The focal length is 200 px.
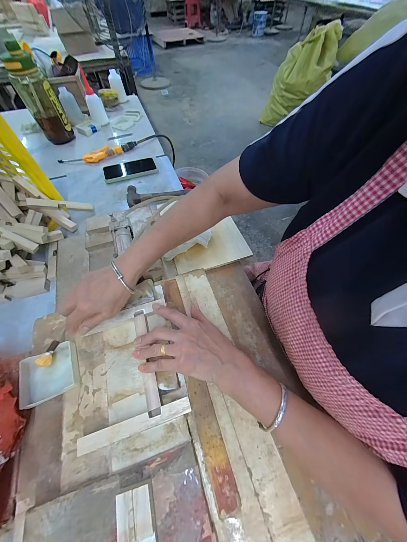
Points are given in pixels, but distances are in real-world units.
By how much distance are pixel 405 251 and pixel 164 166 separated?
692 millimetres

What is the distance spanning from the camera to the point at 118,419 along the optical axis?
11.09 inches

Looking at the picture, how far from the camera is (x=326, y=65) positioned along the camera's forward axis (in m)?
1.666

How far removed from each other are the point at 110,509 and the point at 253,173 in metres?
0.427

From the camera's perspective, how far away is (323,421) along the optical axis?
0.727ft

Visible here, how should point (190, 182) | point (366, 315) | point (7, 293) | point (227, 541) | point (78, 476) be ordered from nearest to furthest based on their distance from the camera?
point (366, 315) < point (227, 541) < point (78, 476) < point (7, 293) < point (190, 182)

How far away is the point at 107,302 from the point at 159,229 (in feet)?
0.435

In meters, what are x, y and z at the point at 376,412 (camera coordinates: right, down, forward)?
(0.147, 0.120, 0.169)

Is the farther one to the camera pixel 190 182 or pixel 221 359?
pixel 190 182

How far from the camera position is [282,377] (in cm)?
33.0

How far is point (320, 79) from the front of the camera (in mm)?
1731

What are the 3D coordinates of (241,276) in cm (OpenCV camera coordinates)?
(8.3, 1.2, 43.0)

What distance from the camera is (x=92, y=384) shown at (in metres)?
0.309

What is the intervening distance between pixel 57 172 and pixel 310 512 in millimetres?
982

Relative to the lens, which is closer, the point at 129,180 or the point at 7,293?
the point at 7,293

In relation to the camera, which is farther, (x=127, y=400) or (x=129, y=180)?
(x=129, y=180)

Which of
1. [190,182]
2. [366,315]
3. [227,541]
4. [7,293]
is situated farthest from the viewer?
[190,182]

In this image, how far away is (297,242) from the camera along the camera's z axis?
0.782 ft

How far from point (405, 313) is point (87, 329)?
369mm

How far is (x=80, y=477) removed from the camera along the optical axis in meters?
0.254

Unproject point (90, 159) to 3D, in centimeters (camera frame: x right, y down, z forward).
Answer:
(-38.7, -38.2, 67.7)

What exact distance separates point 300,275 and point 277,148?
14.0 centimetres

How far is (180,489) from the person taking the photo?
0.768 feet
